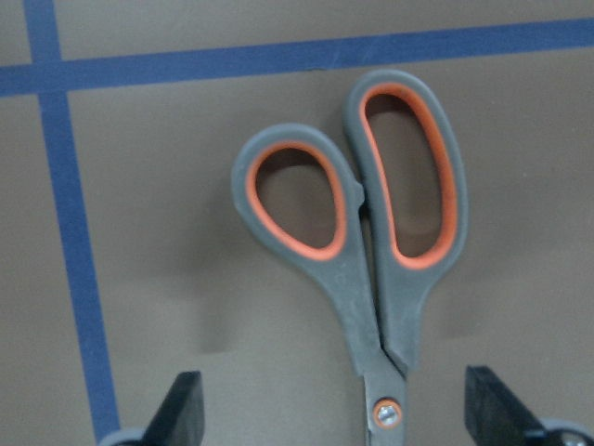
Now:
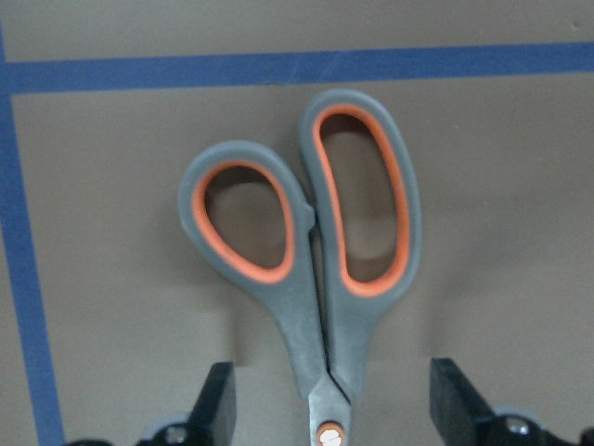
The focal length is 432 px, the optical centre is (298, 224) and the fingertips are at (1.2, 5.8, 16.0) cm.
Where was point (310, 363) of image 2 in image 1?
[365, 339]
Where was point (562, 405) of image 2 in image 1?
out of view
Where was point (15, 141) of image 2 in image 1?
[71, 136]
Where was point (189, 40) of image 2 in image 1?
[236, 32]
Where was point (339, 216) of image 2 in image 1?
[387, 191]
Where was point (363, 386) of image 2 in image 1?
[417, 360]
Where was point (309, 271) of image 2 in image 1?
[361, 247]
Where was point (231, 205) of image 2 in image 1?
[280, 188]
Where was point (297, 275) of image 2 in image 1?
[350, 251]
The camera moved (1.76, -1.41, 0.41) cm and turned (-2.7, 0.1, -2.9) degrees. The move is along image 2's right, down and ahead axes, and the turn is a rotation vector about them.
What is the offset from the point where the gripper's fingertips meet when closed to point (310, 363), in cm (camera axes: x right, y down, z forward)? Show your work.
Match in image 1: (365, 339)
Lens distortion: small
Without the rotation = (365, 339) rotated by (2.7, -0.1, 2.9) degrees = (358, 321)
Shift in x = 358 - 310 = 48 px
Pixels from centre = 358 - 298 = 60 px
Depth = (focal length * move right - pixels from centre * move ahead) / shift = (432 * 1.76 - 60 * 0.41) / 48 = (760.32 - 24.6) / 48 = 735.72 / 48 = 15.3 cm
Right of the camera = (x - centre x) * depth / focal length = (310 - 298) * 15.3 / 432 = 0.4 cm
Down from the camera = (y - centre y) * depth / focal length = (363 - 224) * 15.3 / 432 = 4.9 cm
Offset = (right, down, depth) - fingertips = (0.4, 4.9, 15.3) - (1.2, 5.8, 16.0) = (-0.8, -0.9, -0.7) cm
If I closed now, would that point be between the fingertips? yes
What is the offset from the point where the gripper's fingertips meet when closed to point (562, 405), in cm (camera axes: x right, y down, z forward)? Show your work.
Match in image 1: out of view, so can't triangulate
Estimated depth ≈ 16.8 cm
Right of the camera = (x - centre x) * depth / focal length = (562 - 298) * 16.8 / 432 = 10.3 cm
Down from the camera = (y - centre y) * depth / focal length = (405 - 224) * 16.8 / 432 = 7.0 cm
Offset = (right, down, depth) - fingertips = (10.3, 7.0, 16.8) - (1.2, 5.8, 16.0) = (9.1, 1.2, 0.8) cm
If I closed now, would that point be between the fingertips? no
